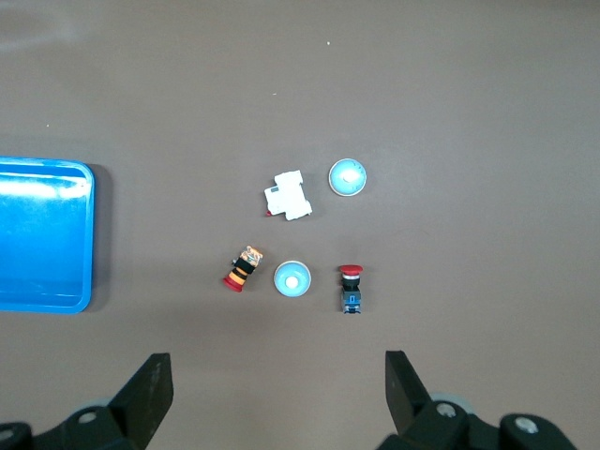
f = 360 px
How far does the tray at (41, 234) sit from pixel (57, 58) (inches)? Number only.
Answer: 12.3
How far away does pixel (124, 156) sit from the point where this was shot (inches)? Number only.
Answer: 25.1
From the camera, how far is the tray at (41, 234) (inches)? Number only.
Answer: 25.2
What's the distance between pixel (242, 147) and pixel (316, 88) (inches)? Number only.
Answer: 6.5
From this vantage point, how far off is pixel (545, 119) (inches)? Number only.
Answer: 24.6
Let me check the distance from pixel (124, 156) to pixel (210, 68). Answer in inches. Number only.
Answer: 8.5
What depth does the camera see pixel (210, 68) at (inches)? Number only.
Answer: 24.7
